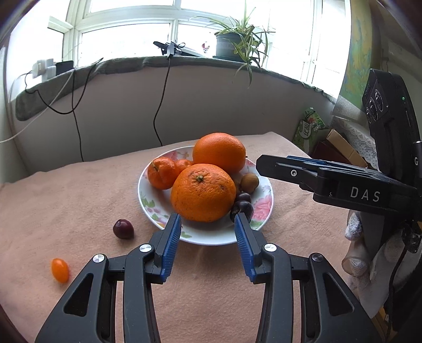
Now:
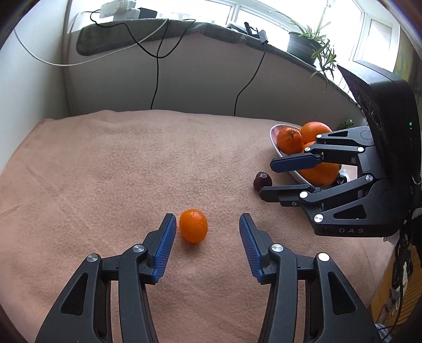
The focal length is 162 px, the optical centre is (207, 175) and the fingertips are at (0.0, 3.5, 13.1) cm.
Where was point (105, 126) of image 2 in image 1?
[33, 189]
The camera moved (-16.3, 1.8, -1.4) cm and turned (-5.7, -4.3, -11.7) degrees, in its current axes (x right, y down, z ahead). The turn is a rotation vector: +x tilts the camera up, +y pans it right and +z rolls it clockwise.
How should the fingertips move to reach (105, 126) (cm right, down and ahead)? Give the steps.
Match in image 1: (33, 189)
Lens distortion: too large to triangulate
Estimated depth ≈ 21.2 cm
Right of the camera ≈ -16.2 cm
Down from the camera ≈ -7.7 cm
From the fingertips = (right, down, depth) − fingertips = (-16.2, -7.7, 21.2) − (0.0, 3.5, 13.1) = (-16.2, -11.2, 8.1) cm
Is that point where the fingertips would close? no
